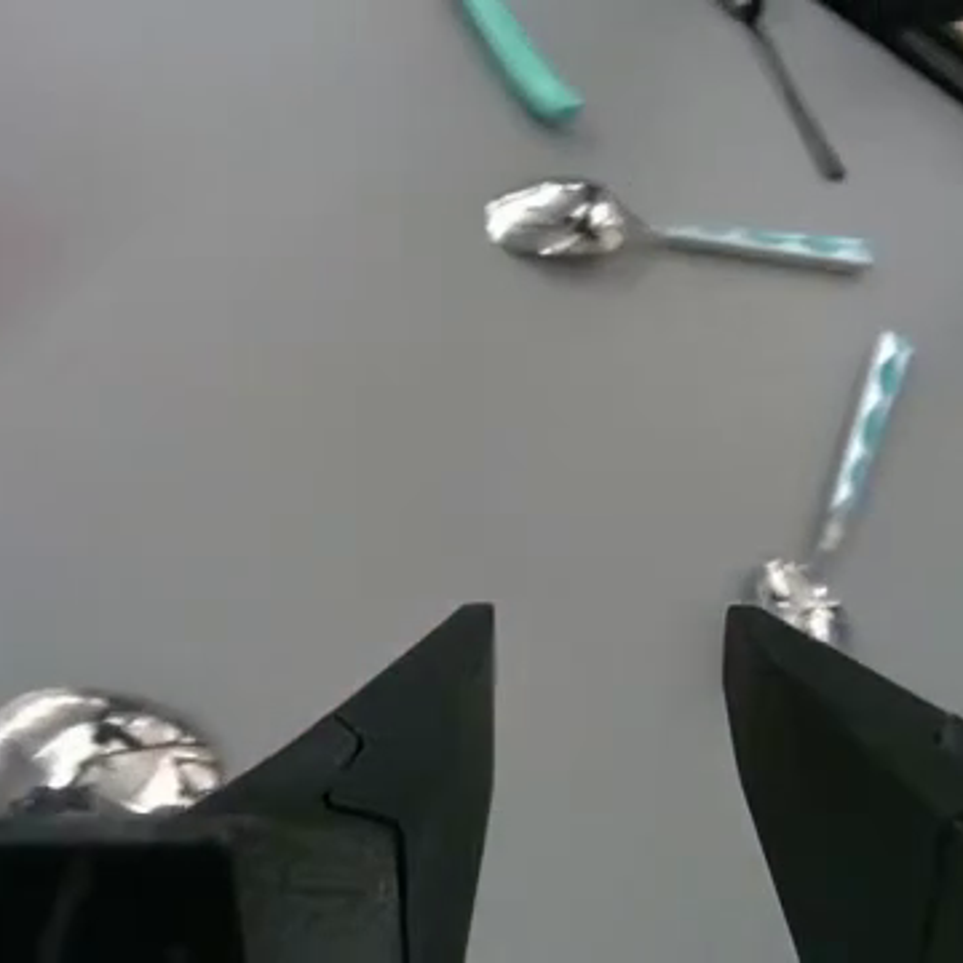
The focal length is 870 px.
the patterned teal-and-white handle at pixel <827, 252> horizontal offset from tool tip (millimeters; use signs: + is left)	-129
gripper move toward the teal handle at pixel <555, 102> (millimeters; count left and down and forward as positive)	3, -85, 313
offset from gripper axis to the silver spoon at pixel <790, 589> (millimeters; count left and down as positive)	-82, 86
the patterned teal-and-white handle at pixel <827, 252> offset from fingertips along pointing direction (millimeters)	331
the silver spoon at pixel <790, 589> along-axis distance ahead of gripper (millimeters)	186
